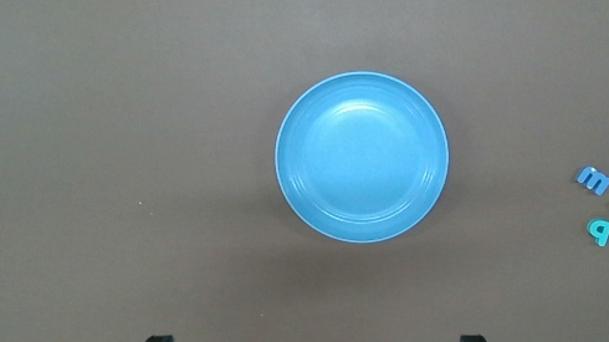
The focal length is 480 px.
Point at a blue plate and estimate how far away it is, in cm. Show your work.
Position in the image: (363, 157)
Edge pixels: (275, 157), (449, 157)
Span in pixels = 449 - 275 = 174 px
Actual span: about 19.8 cm
Distance = focal length * actual span / span in pixels = 480 * 19.8 / 174 = 54.6 cm
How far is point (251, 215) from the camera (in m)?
0.58
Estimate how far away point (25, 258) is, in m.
0.59
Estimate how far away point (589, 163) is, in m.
0.57
